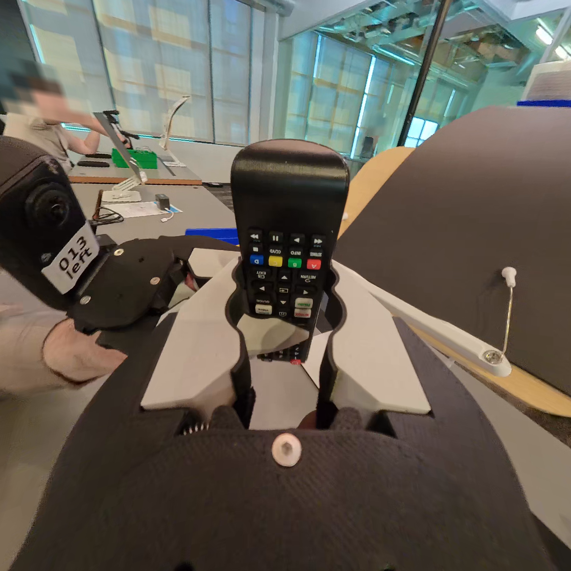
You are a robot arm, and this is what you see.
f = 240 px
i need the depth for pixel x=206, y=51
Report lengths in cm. 385.8 cm
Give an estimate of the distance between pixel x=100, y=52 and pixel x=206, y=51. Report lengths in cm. 150.0 cm
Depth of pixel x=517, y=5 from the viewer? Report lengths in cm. 255.2 cm
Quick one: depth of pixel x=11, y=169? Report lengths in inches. 3.8 in
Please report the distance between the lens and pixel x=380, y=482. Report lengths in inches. 1.8 in
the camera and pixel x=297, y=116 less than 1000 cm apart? yes
